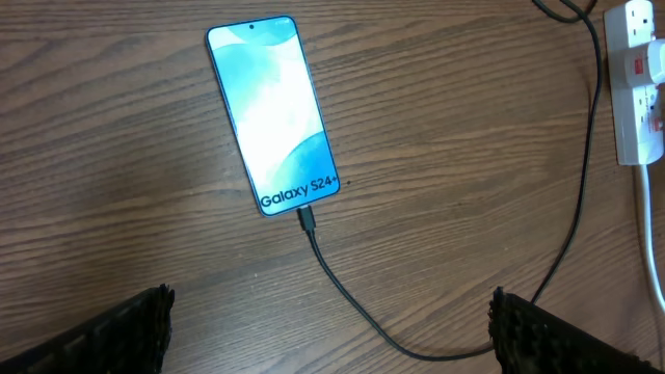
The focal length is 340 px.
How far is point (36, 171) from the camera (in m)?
0.235
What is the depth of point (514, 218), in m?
0.396
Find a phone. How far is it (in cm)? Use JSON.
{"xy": [257, 52], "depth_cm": 27.4}
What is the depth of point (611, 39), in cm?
42.8
